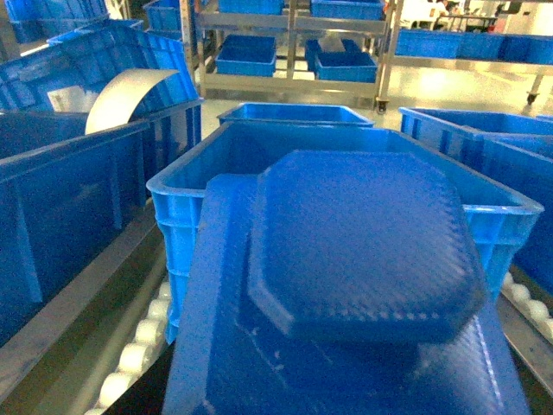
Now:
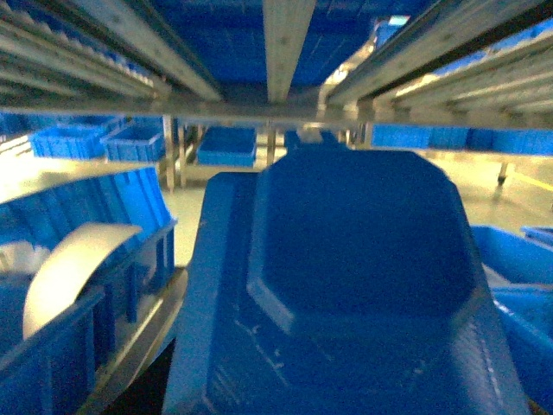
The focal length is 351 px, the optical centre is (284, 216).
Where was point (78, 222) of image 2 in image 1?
[122, 68]
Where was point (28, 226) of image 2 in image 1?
[80, 70]
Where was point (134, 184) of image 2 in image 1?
[165, 52]
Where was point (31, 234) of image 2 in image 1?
[82, 78]
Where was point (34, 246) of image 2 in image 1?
[85, 90]
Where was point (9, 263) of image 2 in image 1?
[65, 106]
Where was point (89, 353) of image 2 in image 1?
[140, 173]
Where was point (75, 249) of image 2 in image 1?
[123, 84]
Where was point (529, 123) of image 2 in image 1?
out of view
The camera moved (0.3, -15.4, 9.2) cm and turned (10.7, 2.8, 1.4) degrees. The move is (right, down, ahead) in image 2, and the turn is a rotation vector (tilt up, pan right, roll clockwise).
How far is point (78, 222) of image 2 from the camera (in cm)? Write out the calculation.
In image 1: (122, 68)
Lens distortion: small
With the camera's turn undone = (122, 68) rotated by (-10.7, -2.8, -1.4) degrees = (108, 142)
Disparity in y = 142 - 222 = -80 px
Pixels from centre = 142 - 216 = -74 px
Depth = (focal length * move down - pixels from centre * move ahead) / disparity = (351 * (-15.4) - (-74) * 9.2) / (-80) = (-5405.4 - (-680.8)) / (-80) = -4724.6 / (-80) = 59.1 cm
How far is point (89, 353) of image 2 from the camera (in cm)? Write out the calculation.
In image 1: (140, 173)
Lens distortion: small
With the camera's turn undone = (140, 173) rotated by (-10.7, -2.8, -1.4) degrees = (120, 242)
Disparity in y = 242 - 353 = -111 px
Pixels from centre = 242 - 216 = 26 px
Depth = (focal length * move down - pixels from centre * move ahead) / disparity = (351 * (-15.4) - 26 * 9.2) / (-111) = (-5405.4 - 239.2) / (-111) = -5644.6 / (-111) = 50.9 cm
